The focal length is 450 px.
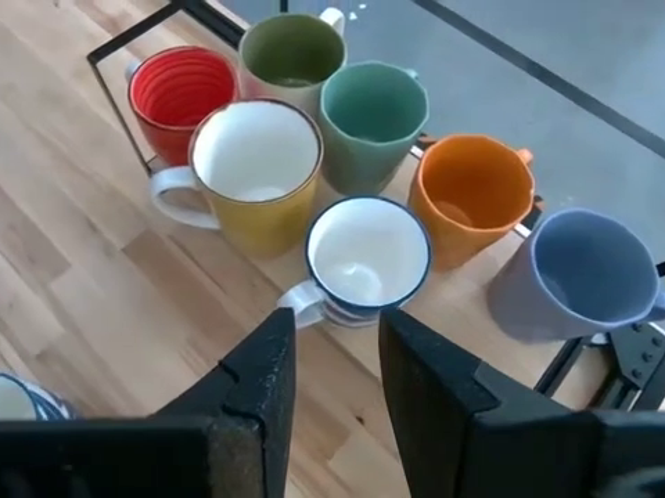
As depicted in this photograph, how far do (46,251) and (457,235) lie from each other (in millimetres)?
398

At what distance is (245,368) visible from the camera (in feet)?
0.232

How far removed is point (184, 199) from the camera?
38.5 cm

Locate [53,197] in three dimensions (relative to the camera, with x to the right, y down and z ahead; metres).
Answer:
(-0.303, -0.057, 0.462)

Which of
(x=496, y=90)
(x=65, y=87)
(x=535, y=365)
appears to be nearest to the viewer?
(x=535, y=365)

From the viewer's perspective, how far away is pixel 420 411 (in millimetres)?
80

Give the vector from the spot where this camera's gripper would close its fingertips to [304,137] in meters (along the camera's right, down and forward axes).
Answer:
(-0.023, -0.100, 0.216)

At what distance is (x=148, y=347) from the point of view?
0.409 meters

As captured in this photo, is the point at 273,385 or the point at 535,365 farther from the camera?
the point at 535,365

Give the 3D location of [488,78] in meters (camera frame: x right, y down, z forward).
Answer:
(0.590, -0.654, 1.759)

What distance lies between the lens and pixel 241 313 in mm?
432

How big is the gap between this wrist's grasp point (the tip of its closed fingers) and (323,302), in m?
0.199

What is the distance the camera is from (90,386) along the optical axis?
1.278 ft

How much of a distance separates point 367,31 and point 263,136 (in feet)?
5.550

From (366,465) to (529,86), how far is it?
1745 millimetres

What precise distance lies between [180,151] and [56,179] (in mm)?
215

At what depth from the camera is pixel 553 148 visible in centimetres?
164.5

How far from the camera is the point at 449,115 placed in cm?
166.9

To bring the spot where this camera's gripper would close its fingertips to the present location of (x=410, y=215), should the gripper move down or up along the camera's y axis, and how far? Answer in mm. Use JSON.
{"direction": "up", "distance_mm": 42}

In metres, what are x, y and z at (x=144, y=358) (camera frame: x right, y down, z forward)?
(-0.175, 0.103, 0.405)

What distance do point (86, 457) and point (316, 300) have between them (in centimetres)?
26.6

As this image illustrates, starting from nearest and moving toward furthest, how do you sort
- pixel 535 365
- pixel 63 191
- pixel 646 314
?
pixel 646 314 < pixel 535 365 < pixel 63 191

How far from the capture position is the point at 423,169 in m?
0.360

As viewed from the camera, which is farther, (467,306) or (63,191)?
(63,191)

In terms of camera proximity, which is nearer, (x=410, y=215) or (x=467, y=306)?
(x=410, y=215)

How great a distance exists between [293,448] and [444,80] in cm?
163.8

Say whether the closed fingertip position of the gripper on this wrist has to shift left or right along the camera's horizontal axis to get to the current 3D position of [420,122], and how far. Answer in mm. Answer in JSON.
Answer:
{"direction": "right", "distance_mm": 68}
